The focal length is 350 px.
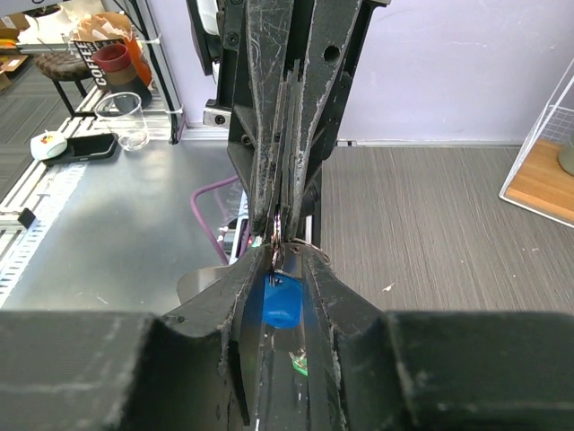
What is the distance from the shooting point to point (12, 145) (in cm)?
204.4

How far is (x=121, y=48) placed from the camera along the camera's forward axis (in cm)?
77.4

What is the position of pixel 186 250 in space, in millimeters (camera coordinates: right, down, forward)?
(-164, 58, 564)

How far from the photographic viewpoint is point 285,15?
148mm

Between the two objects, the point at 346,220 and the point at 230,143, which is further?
the point at 346,220

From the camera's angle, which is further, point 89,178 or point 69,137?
point 69,137

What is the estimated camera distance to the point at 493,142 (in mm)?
706

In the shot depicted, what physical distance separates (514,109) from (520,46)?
5.51 inches

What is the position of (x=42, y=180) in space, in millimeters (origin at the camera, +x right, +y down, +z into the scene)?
(-485, -67, 685)

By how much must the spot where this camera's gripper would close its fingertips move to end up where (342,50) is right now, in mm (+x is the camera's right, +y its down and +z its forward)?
(26, -90, 4)

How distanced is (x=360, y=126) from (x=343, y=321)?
747mm

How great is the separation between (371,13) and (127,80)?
29.96 inches

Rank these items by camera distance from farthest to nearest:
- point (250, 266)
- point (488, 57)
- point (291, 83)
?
point (488, 57), point (291, 83), point (250, 266)

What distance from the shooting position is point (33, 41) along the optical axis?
1034mm

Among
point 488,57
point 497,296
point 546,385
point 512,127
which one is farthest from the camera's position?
point 512,127

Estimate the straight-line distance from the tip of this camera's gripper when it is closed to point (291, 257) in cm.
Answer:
0.7

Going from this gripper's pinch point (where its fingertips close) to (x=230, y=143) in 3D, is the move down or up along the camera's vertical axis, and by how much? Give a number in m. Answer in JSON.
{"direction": "up", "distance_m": 0.058}

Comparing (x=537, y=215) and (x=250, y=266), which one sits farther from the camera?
(x=537, y=215)

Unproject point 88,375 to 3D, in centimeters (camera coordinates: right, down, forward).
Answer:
(-1.8, 1.4, 3.1)

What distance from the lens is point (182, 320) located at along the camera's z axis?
0.241 ft

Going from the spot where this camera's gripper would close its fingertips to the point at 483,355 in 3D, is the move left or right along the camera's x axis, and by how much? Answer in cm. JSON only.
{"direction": "right", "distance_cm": 2.1}

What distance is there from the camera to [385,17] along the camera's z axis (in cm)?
59.5

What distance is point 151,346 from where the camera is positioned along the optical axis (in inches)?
1.45

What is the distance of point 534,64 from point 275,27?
0.701 m

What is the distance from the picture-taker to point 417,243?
1.818ft

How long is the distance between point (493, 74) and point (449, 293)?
441mm

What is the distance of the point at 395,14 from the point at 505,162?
34.2 centimetres
